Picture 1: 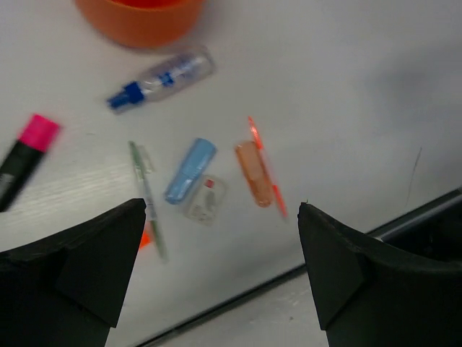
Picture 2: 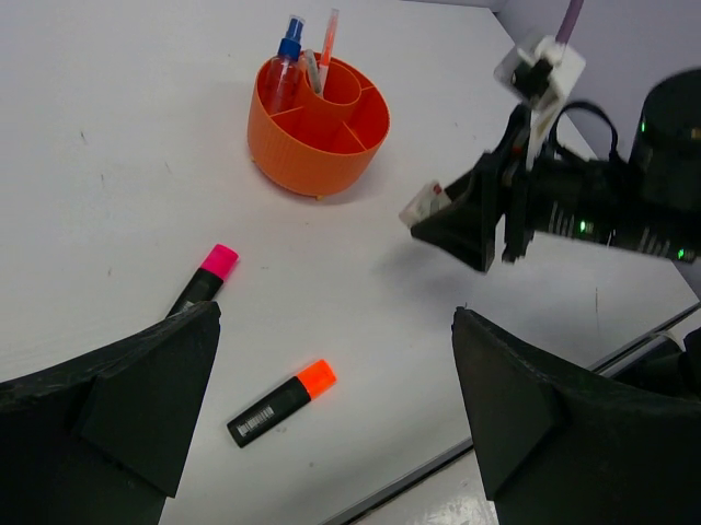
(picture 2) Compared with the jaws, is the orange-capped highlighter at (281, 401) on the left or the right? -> left
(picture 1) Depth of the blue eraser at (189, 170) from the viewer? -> 12.9 in
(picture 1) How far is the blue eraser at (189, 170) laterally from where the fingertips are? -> 1.7 in left
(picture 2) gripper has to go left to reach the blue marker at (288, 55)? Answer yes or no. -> yes
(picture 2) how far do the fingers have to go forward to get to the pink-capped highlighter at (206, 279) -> 6.4 in
